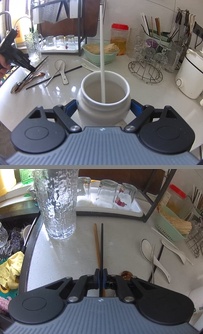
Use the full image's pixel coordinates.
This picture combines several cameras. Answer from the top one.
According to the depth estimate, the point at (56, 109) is 0.078 meters from the camera.
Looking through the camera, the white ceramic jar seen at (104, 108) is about 0.095 meters away.
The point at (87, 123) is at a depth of 0.113 meters.
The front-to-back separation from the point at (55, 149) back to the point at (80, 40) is 0.389 meters.
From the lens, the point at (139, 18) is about 0.446 meters away.
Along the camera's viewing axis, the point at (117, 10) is 0.439 meters out.
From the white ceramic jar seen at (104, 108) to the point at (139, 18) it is 0.568 meters.
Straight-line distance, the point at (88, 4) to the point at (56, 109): 0.545 meters.
